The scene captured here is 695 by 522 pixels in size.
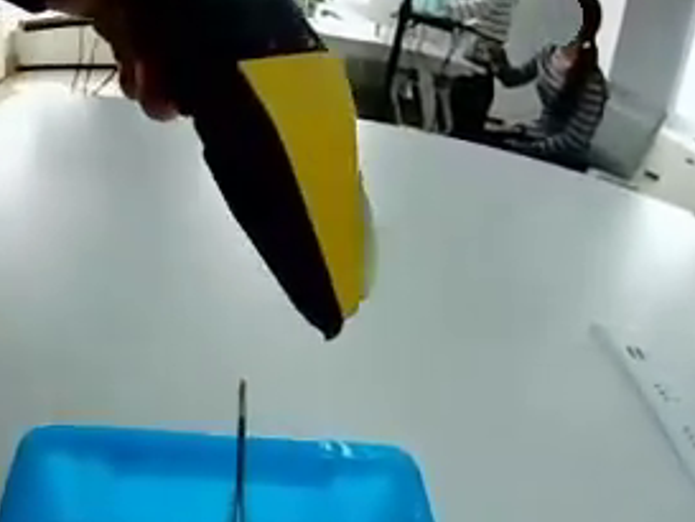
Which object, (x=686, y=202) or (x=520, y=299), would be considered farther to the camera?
(x=686, y=202)

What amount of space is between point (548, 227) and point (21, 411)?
50.9 centimetres

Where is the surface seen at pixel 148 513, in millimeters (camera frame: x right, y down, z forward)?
(-63, 81, 151)

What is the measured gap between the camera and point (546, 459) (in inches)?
9.83

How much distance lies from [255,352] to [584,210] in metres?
0.541

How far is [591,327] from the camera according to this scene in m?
0.383

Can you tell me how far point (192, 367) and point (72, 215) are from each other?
18.6cm

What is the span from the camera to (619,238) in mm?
602

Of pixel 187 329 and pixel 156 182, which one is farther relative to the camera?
pixel 156 182

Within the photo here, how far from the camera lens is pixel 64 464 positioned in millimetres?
133

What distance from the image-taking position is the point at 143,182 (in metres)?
0.423

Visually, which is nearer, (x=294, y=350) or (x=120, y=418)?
(x=120, y=418)

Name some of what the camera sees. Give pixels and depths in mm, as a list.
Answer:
- container [159,497]: 149 mm

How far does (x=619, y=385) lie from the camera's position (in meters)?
0.327

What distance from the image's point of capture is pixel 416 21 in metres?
1.791

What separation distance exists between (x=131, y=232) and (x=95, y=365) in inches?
5.41

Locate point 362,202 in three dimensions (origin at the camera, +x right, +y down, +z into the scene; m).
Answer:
(0.003, -0.010, 0.091)

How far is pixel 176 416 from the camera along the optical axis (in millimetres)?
217
